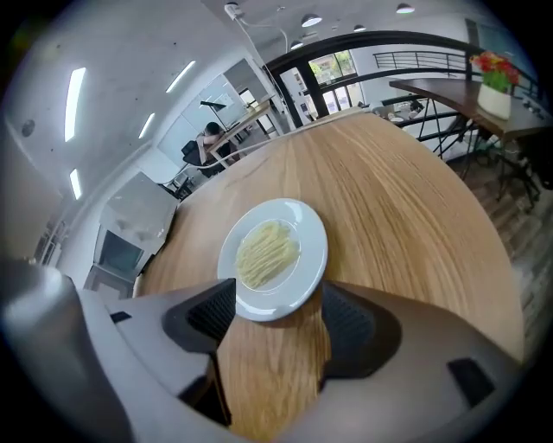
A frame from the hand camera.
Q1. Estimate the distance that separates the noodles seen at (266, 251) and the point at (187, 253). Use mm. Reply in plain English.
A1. They're about 248 millimetres apart.

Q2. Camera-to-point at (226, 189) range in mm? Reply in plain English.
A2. Close to 346 millimetres.

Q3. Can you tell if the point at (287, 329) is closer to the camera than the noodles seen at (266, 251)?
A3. Yes

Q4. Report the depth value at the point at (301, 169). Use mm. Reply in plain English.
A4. Roughly 224 millimetres from the viewpoint.

